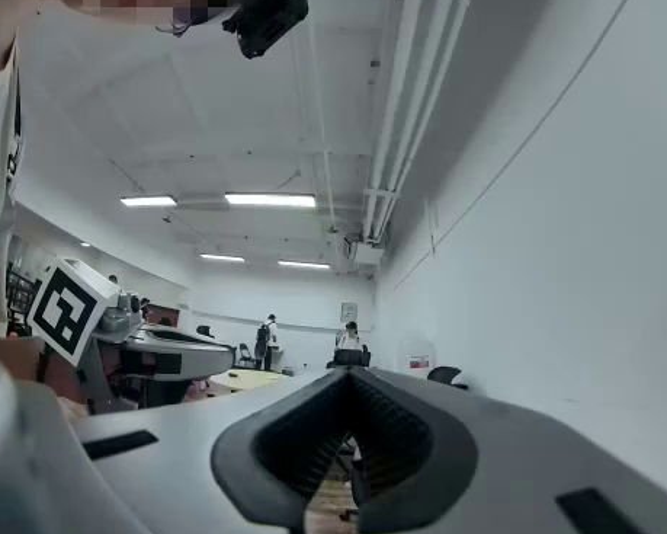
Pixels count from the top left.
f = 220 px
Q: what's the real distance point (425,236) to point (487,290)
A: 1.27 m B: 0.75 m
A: A: 1.27 m
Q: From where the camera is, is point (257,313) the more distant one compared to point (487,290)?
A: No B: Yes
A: B: Yes
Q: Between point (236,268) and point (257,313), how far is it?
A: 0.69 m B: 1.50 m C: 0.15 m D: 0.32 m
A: B: 1.50 m
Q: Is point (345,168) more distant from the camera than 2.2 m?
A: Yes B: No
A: A: Yes
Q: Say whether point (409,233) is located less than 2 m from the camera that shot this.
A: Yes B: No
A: B: No
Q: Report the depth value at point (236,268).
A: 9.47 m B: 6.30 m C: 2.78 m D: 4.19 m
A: B: 6.30 m
